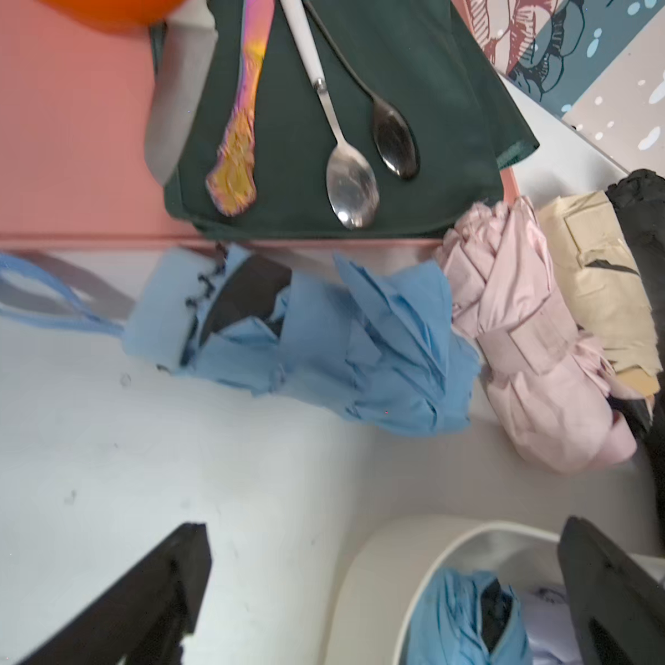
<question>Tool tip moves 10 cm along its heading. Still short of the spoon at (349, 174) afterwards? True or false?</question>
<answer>True.</answer>
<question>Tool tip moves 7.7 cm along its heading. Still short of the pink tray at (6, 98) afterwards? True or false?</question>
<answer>True.</answer>
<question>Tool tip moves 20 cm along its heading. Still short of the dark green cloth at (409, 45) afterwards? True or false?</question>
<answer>True.</answer>
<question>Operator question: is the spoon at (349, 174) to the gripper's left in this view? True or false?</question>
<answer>True.</answer>
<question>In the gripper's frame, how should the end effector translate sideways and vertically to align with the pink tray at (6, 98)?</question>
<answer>Go 180 mm to the left and 98 mm up.</answer>
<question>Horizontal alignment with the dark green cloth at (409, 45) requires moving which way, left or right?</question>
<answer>I'd say right.</answer>
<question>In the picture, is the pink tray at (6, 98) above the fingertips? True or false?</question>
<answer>True.</answer>
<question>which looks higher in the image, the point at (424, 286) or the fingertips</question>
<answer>The point at (424, 286) is higher in the image.</answer>
